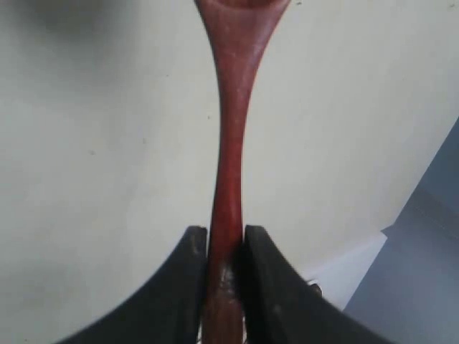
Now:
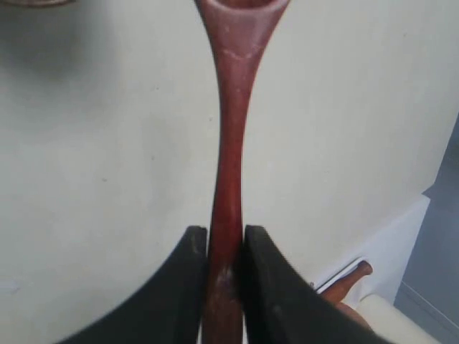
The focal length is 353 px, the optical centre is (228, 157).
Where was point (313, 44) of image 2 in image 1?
[320, 68]
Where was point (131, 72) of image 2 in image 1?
[146, 53]
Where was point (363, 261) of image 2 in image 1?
[315, 284]
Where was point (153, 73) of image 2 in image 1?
[167, 59]
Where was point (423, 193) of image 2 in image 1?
[382, 230]
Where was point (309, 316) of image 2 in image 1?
on the gripper
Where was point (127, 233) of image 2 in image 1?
[101, 212]
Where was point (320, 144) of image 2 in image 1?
[304, 163]
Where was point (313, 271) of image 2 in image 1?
hidden
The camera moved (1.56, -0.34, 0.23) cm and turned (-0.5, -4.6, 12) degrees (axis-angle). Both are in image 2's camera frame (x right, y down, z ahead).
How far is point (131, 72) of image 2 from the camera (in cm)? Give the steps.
In image 1: (146, 53)
Lens distortion: small
With the camera's turn undone = (146, 53) rotated by (0.5, 4.6, -12) degrees = (155, 68)
Disparity in x = 155 − 131 = 24 px
Pixels from centre = 155 − 228 = -73 px
Depth = (focal length × move right − pixels from centre × move ahead) ÷ disparity = (353 × 1.56 − (-73) × 0.23) ÷ 24 = (550.68 − (-16.79)) ÷ 24 = 567.47 ÷ 24 = 23.6 cm
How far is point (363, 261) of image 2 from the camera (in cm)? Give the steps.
In image 1: (315, 284)
Lens distortion: small
With the camera's turn undone = (315, 284) rotated by (0.5, 4.6, -12) degrees = (370, 260)
Disparity in x = 370 − 363 = 7 px, too small to triangulate
Depth by eye ≈ 62.7 cm
